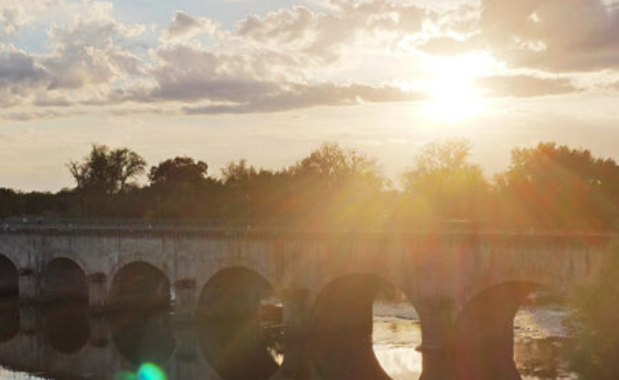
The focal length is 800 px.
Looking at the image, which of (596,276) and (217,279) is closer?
(596,276)

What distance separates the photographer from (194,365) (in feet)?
157

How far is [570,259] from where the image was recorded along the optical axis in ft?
135

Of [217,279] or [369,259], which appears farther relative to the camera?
[217,279]

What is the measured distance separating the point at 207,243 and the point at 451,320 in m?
20.8

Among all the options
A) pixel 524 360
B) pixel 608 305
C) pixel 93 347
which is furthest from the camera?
pixel 93 347

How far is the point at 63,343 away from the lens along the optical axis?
57365mm

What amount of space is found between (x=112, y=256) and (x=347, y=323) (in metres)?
22.8

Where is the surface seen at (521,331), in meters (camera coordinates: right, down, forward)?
(15.33, 10.32, 57.22)

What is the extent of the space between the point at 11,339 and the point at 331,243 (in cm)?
2681

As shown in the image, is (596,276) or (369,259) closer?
(596,276)

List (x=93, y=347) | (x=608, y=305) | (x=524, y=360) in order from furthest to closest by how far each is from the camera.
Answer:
(x=93, y=347), (x=524, y=360), (x=608, y=305)

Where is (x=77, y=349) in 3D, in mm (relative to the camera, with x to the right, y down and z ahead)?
(-16418, 11294, 55169)

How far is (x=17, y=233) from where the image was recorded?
7800 centimetres

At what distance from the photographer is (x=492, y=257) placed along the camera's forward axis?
44.8 m

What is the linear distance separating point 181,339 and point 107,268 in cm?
1575

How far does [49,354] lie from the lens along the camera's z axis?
53.4m

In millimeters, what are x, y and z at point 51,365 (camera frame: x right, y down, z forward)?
(-16495, 11249, 49745)

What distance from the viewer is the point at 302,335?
53.1 meters

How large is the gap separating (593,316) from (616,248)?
3.38 meters

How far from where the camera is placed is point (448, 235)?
46199 millimetres

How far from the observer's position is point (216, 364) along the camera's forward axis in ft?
158

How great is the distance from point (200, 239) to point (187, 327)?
262 inches
